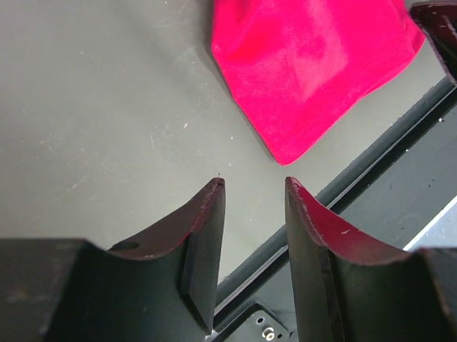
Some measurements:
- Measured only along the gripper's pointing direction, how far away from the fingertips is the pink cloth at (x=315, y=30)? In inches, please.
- Along where the gripper points, the separation between its tips and the pink cloth at (x=315, y=30) is 5.7 in.
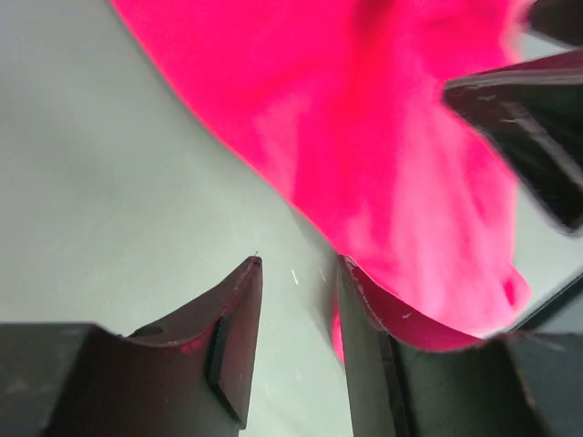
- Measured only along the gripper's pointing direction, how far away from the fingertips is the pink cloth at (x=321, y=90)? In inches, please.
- Along where the gripper points, the separation between its tips and the pink cloth at (x=321, y=90) is 4.4 in.
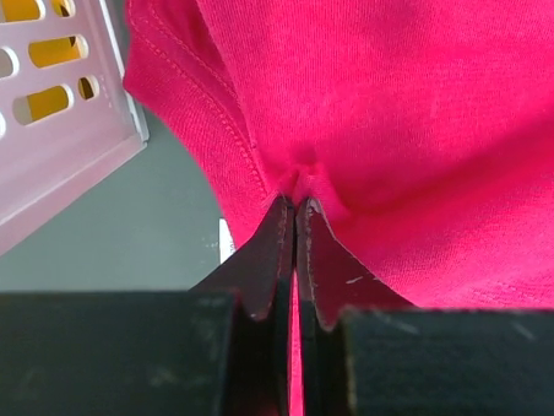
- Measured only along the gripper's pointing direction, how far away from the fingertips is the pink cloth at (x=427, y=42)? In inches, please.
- Along where the gripper points, the separation between its tips and the pink cloth at (x=427, y=42) is 1.1 in.
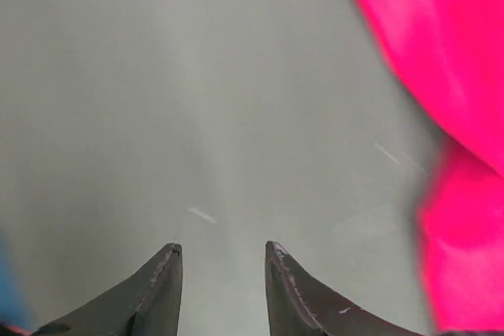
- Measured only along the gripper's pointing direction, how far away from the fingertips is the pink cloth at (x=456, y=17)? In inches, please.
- Along where the gripper points, the separation between its tips and the pink cloth at (x=456, y=17) is 6.7 in.
